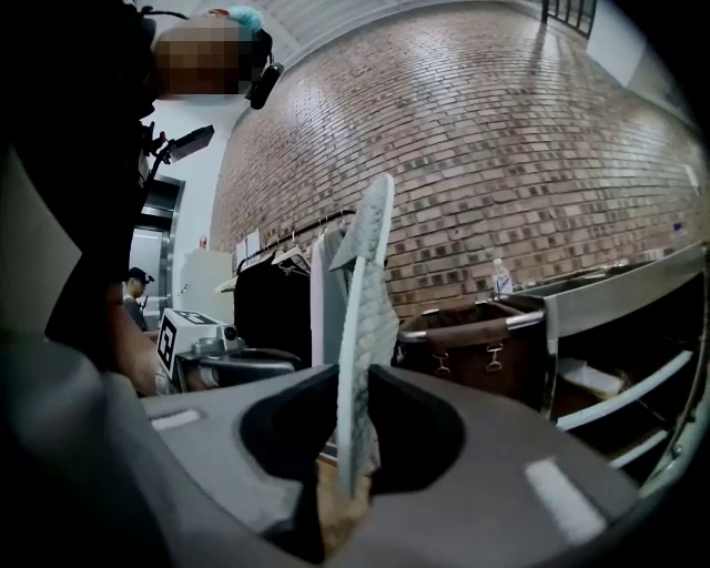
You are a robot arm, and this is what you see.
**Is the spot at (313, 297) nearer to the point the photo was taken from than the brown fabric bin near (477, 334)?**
no

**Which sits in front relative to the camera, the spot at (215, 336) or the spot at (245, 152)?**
the spot at (215, 336)

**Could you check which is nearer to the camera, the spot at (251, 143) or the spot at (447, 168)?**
the spot at (447, 168)

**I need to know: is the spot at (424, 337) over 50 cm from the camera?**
no

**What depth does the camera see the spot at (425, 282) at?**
73.4 cm

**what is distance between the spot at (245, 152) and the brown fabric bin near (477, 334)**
284.5 cm

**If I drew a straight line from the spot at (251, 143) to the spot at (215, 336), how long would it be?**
267.4 cm

